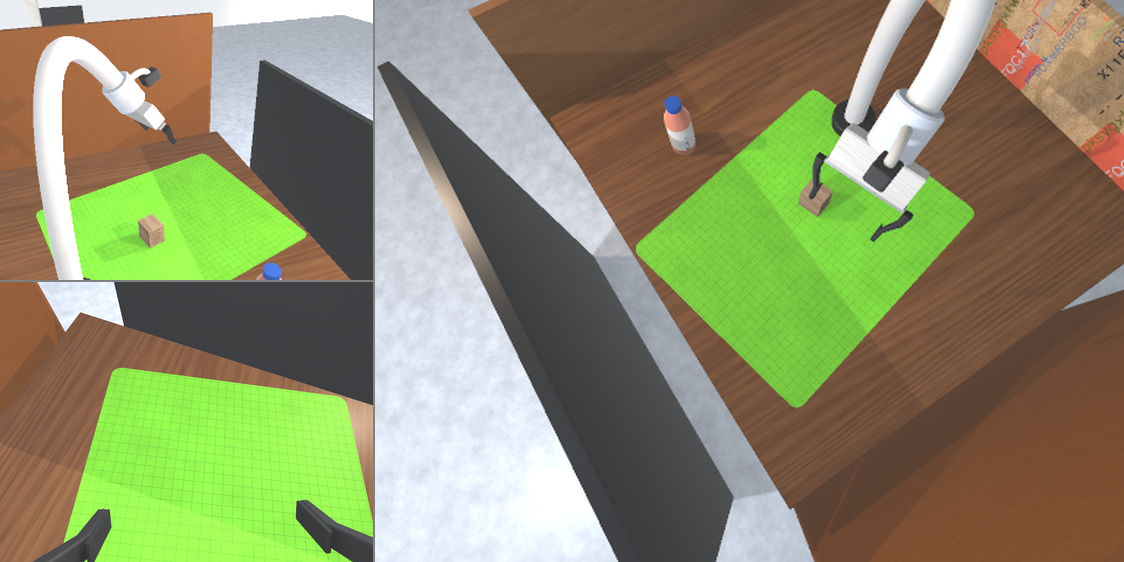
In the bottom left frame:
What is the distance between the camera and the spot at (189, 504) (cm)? roughly 31 cm
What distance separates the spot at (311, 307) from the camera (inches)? roughly 17 in
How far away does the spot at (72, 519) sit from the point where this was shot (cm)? roughly 29 cm
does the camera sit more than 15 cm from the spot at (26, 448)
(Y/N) Y
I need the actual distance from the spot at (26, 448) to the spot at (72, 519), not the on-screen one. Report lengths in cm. roughly 13 cm
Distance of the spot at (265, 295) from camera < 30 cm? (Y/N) N
